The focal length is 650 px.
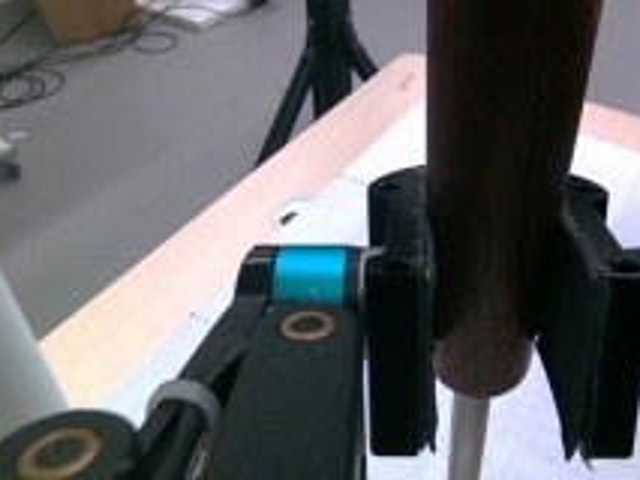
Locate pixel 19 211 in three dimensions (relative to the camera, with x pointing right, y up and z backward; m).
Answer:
(-0.692, 0.072, -1.644)

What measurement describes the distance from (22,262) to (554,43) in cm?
159.8

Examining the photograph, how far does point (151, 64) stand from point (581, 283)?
2.225 meters

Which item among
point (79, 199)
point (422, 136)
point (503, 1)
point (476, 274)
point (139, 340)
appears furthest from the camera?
point (79, 199)

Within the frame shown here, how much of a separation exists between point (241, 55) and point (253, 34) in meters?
0.168

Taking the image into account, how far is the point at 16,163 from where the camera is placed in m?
1.729

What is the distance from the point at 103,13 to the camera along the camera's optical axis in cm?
226.3

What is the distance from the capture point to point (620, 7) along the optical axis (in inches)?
94.99

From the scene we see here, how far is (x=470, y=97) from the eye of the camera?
0.244ft

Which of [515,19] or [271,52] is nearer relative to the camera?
[515,19]

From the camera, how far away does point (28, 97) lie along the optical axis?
201.8cm

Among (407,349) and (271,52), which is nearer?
(407,349)

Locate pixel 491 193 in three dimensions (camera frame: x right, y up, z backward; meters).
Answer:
(0.022, 0.006, -0.082)

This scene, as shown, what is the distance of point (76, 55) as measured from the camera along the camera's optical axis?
220.9 cm

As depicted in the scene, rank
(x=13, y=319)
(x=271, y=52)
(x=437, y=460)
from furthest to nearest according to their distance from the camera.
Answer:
(x=271, y=52) → (x=437, y=460) → (x=13, y=319)

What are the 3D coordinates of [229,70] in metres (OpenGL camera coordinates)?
(-0.281, 0.545, -2.115)

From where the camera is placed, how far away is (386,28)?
235.9 cm

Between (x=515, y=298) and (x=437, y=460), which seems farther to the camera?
(x=437, y=460)

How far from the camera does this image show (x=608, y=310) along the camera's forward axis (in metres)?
0.073

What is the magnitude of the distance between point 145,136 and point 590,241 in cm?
186.5

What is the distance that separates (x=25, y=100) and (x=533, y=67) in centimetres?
216.0

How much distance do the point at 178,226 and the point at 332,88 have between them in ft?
1.642

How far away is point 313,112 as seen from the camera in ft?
5.594
